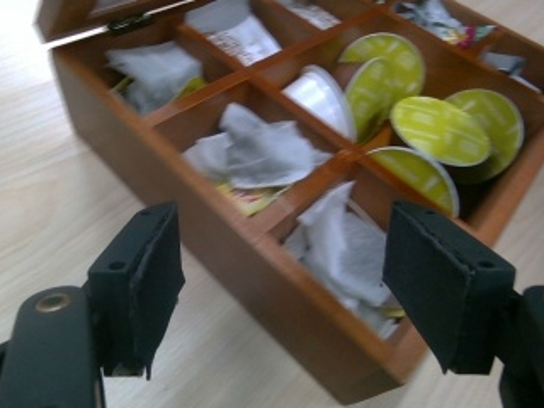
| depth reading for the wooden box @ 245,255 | 13.3 cm |
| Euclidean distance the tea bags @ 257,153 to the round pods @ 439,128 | 10.8 cm |
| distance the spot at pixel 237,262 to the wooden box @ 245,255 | 1.0 cm |
